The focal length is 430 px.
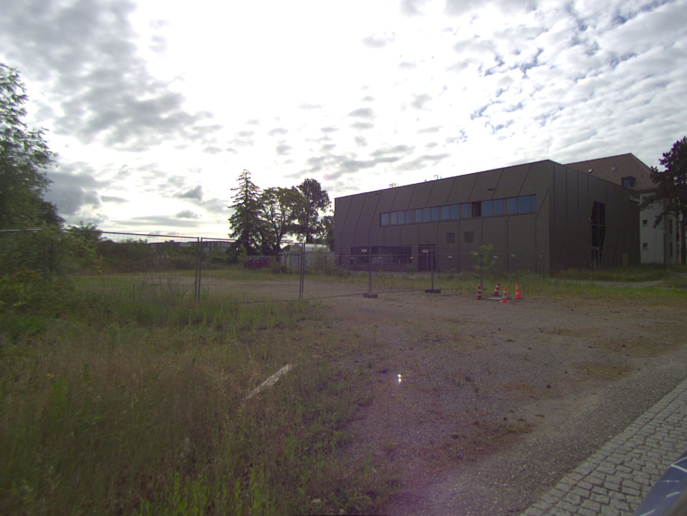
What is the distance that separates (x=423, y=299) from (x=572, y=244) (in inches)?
1243

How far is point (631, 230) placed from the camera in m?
52.3

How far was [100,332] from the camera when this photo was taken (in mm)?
6548

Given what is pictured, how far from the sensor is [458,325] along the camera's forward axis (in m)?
8.67

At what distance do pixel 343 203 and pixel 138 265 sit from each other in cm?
3004

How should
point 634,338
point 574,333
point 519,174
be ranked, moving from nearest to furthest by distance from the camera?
point 634,338
point 574,333
point 519,174

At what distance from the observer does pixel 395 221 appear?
53145mm

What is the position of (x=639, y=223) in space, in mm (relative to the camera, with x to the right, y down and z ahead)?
(37752, -4208, 54652)

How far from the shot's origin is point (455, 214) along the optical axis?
48.5 meters

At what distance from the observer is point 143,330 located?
312 inches

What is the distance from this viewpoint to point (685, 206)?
185 feet

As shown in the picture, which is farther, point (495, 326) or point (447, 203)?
point (447, 203)

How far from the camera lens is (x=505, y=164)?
134ft

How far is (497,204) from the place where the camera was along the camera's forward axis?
4215cm

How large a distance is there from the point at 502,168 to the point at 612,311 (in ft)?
103

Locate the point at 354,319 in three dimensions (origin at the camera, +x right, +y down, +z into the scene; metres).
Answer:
(0.26, 1.44, 10.49)

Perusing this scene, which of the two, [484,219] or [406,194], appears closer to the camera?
[484,219]

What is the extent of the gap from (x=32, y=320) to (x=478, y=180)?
136 ft

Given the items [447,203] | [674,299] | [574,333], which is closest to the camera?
[574,333]

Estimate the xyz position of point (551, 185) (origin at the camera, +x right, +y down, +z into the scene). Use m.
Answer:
(18.33, -6.14, 37.72)

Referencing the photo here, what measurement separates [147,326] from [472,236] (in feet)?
128

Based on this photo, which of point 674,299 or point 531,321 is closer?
point 531,321

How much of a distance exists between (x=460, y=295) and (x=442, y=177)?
1273 inches
